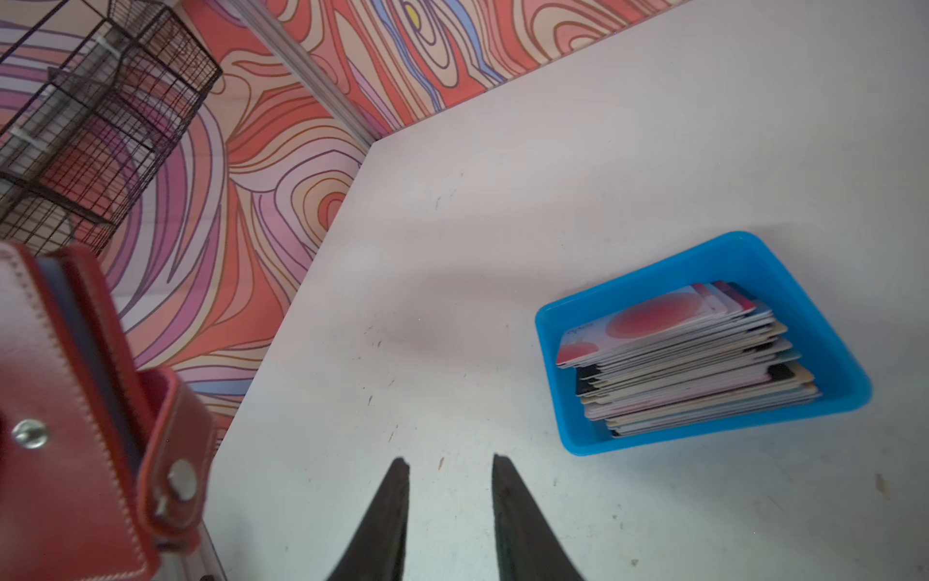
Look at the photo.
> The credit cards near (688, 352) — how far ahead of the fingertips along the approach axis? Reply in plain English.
Roughly 7.8cm.
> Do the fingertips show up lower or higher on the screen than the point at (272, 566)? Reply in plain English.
The fingertips are higher in the picture.
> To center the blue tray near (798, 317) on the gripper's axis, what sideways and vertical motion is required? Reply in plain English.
Shift it 17.2cm right and 0.6cm up.
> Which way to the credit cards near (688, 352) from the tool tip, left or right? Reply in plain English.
Right!
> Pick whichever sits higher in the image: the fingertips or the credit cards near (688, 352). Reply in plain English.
The credit cards near (688, 352) is higher in the image.
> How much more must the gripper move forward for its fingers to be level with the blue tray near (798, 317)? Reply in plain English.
Looks like 7.1cm.
